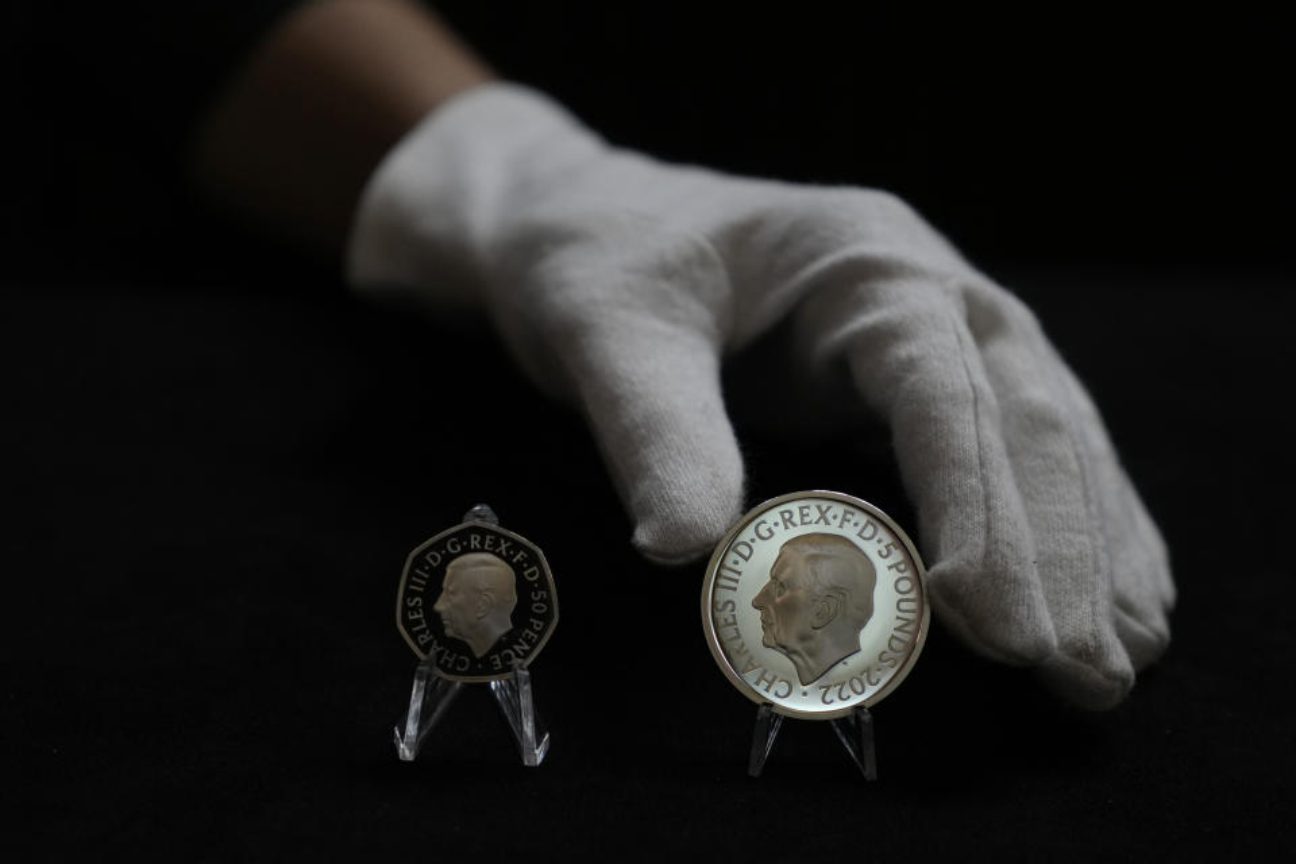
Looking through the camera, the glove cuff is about 466 millimetres away.
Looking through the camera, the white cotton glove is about 374 millimetres away.
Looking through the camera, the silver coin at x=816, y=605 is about 315 millimetres away.
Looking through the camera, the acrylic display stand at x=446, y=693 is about 331 millimetres away.
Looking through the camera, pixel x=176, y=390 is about 485 millimetres away.
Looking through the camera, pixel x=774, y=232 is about 395 millimetres away.
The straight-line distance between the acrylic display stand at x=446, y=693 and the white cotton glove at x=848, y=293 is 111 millimetres.
